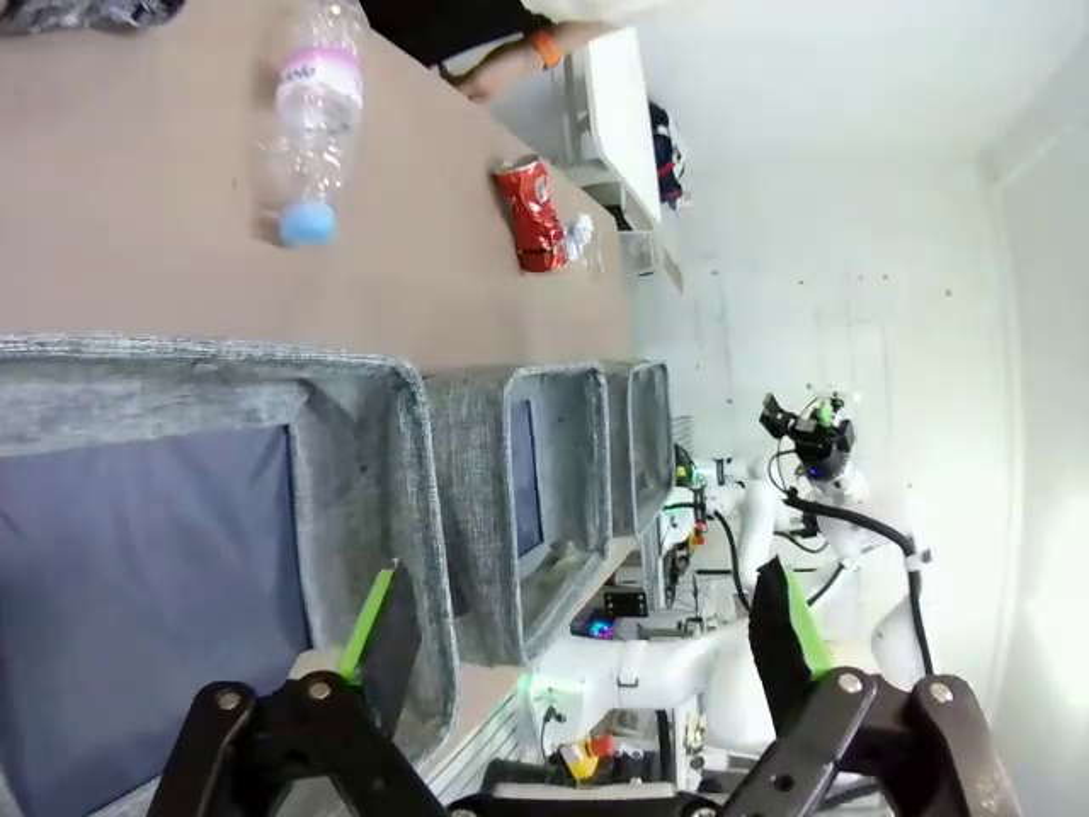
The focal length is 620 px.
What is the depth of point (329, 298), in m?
0.375
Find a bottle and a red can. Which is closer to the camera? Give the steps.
Bottle: pixel (319, 92), depth ≈ 30.1 cm
Red can: pixel (523, 182), depth ≈ 59.7 cm
Compare the depths: 30.1 < 59.7
Closer: bottle
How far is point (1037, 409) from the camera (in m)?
2.621
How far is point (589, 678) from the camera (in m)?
0.920
